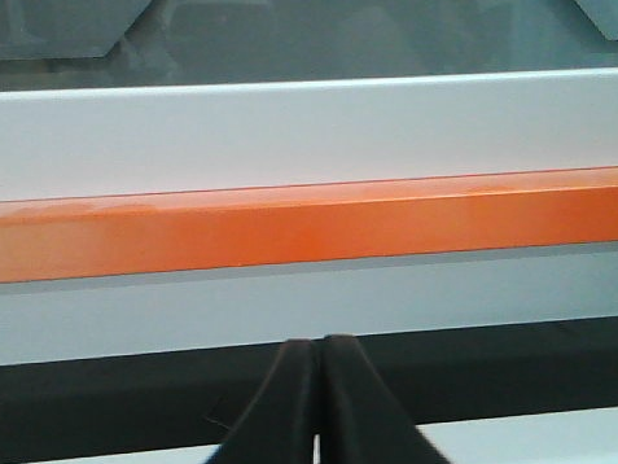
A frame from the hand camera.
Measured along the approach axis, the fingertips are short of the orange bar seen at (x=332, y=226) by 10.3 centimeters.
